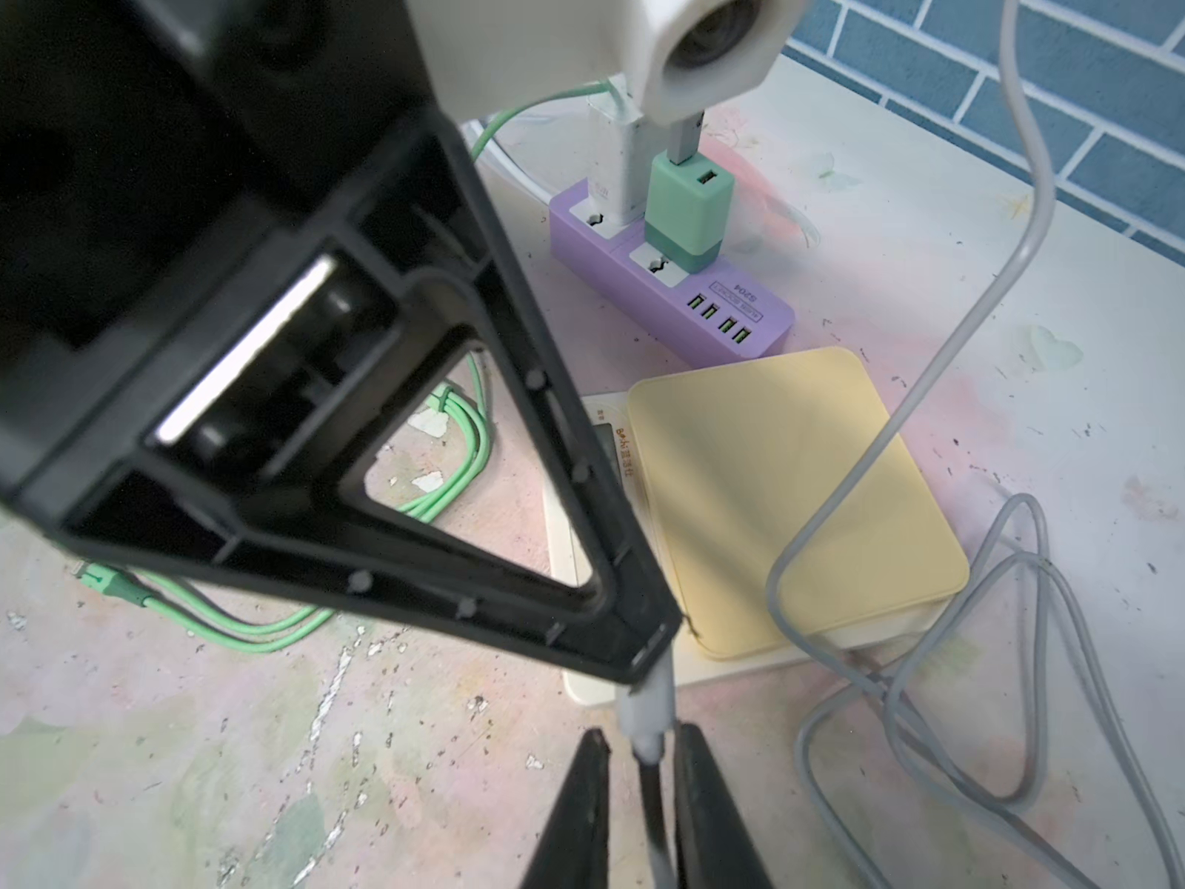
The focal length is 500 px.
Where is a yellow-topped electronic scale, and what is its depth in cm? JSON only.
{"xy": [778, 493], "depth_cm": 21.9}
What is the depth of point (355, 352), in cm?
6.3
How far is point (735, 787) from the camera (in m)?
0.20
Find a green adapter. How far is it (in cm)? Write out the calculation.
Location: (689, 210)
Edges: (646, 205), (728, 218)
Apparent size = √((728 - 646)² + (218 - 205)²) = 83 px
Real size ≈ 4.6 cm
Distance = focal length × real size / apparent size = 500 × 4.6 / 83 = 27.7 cm
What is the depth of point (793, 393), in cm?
23.8
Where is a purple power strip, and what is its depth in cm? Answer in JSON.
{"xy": [678, 299], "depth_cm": 28.4}
